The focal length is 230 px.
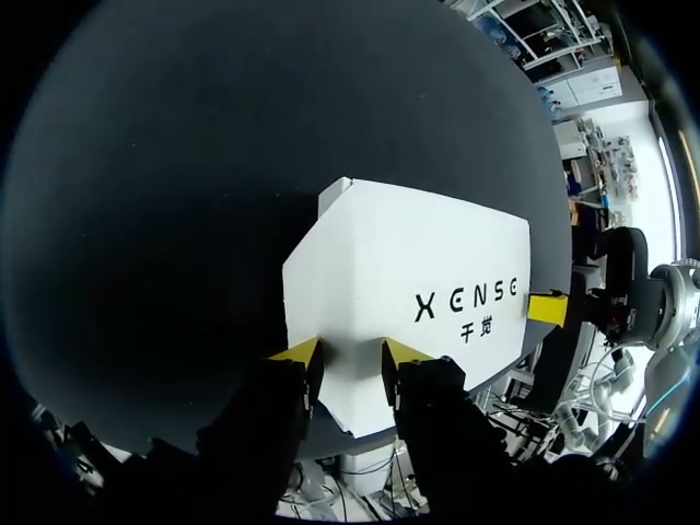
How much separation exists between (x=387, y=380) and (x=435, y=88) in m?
0.256

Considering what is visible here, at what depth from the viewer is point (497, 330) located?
6.19 inches

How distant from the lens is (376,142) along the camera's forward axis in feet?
0.500

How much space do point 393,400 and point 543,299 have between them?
203mm

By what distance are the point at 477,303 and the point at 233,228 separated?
16.3 cm

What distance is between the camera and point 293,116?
5.03 inches

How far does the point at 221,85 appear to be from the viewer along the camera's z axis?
0.346 ft

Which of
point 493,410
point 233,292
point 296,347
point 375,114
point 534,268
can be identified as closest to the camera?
point 296,347

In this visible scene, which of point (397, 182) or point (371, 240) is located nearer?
point (371, 240)

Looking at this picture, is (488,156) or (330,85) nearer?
(330,85)

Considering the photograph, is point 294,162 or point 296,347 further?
point 294,162

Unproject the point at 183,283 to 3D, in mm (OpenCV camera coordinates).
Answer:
(-95, 15, 105)

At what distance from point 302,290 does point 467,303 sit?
0.104m

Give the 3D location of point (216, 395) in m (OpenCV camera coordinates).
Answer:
(-0.087, 0.089, 0.109)

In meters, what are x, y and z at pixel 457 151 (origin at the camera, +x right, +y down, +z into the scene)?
(0.101, -0.101, 0.189)

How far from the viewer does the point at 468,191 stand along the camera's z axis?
0.634 feet

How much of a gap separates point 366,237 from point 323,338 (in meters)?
0.054

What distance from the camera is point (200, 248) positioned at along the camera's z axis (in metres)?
0.109

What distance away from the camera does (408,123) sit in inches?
6.47

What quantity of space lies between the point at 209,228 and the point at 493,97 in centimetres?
38.4

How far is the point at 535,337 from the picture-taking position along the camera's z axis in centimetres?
29.0

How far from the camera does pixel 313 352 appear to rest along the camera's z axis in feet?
0.305

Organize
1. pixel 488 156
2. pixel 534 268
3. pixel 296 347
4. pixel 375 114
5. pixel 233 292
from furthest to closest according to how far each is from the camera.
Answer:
pixel 534 268, pixel 488 156, pixel 375 114, pixel 233 292, pixel 296 347
